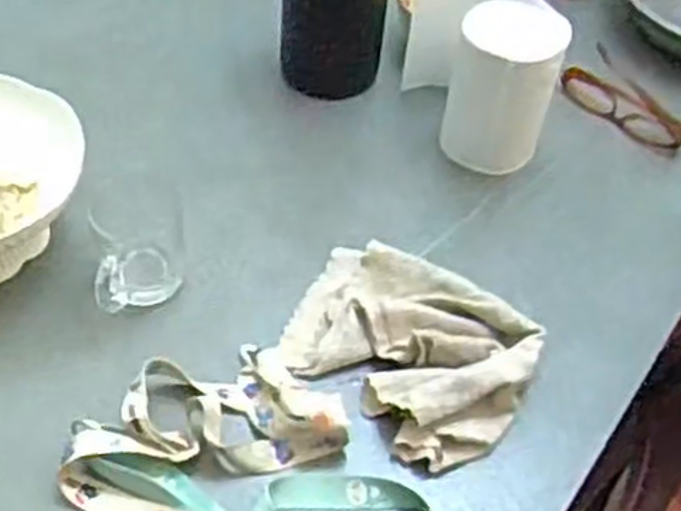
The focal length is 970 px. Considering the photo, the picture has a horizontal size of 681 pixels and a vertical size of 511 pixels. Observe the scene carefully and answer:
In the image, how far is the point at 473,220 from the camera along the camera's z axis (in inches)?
32.99

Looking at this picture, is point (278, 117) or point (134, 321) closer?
point (134, 321)

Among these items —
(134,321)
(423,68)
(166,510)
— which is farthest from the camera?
(423,68)

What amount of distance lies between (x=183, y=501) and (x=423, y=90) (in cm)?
46.6

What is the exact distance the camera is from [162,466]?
678mm

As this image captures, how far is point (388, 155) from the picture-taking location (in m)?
0.89

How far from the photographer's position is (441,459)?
2.234ft

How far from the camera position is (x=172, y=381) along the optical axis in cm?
69.3

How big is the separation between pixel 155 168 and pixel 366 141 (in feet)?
0.65

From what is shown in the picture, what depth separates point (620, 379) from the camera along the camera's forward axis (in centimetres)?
74.1

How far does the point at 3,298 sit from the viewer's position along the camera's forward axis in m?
0.77

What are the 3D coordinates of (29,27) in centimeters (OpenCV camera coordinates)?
(-33.0, -24.0, 100.3)

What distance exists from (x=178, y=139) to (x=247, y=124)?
69 mm

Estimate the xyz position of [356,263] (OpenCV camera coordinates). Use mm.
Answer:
(12, 7, 783)

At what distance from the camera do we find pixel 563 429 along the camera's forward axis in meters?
0.72

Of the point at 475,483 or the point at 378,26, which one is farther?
the point at 378,26

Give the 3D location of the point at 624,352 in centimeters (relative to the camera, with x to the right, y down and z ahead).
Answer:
(21.4, 7.4, 75.3)

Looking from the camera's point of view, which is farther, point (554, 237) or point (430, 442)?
point (554, 237)

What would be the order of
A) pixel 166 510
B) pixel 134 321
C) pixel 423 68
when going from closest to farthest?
pixel 166 510 → pixel 134 321 → pixel 423 68

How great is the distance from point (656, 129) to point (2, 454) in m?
0.62

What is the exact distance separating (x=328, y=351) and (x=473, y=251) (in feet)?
0.55

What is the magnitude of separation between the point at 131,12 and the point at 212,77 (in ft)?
0.47

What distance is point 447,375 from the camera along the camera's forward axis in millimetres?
687
